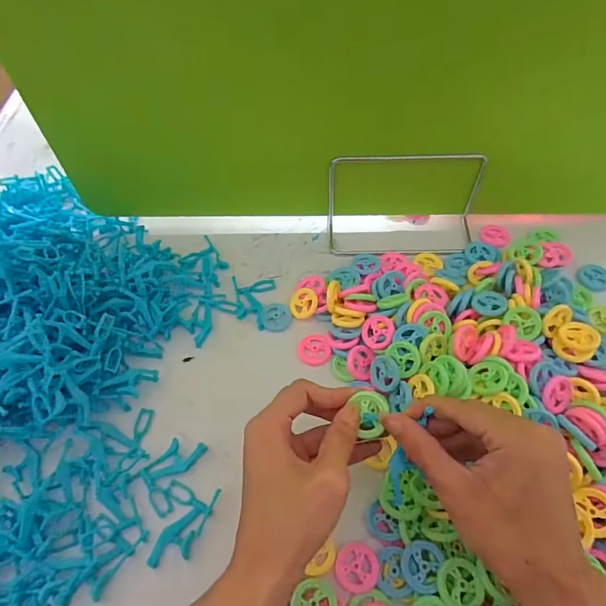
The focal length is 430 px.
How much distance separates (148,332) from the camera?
0.394m

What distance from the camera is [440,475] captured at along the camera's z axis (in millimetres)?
251

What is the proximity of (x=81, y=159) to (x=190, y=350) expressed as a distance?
20.9 centimetres

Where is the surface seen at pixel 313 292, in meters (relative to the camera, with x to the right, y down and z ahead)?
(0.010, -0.010, 0.415)

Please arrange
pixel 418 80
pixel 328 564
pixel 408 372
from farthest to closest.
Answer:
pixel 418 80 > pixel 408 372 > pixel 328 564

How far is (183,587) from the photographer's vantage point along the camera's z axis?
0.298 meters

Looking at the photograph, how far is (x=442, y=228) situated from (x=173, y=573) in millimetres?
401

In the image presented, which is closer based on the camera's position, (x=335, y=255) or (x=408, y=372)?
(x=408, y=372)

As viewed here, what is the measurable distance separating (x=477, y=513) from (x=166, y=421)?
244 millimetres

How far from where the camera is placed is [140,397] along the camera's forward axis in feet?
1.214

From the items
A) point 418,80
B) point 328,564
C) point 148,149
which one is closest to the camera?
point 328,564

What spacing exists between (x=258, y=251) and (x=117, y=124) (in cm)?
18.1

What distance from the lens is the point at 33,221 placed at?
42.8 centimetres

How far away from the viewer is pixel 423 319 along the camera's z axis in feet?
1.206

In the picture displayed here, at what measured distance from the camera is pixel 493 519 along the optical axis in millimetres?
231

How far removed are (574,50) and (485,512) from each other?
52.8 cm

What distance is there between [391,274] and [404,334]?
7.4cm

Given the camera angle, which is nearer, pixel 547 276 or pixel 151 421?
pixel 151 421

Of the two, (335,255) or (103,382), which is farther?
(335,255)

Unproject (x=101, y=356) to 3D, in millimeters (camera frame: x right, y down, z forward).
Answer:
(-168, 45, 362)

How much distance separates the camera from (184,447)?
34.8 cm

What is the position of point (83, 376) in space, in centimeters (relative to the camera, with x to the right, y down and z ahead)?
(-17.5, 5.8, 34.7)

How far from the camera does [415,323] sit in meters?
0.368
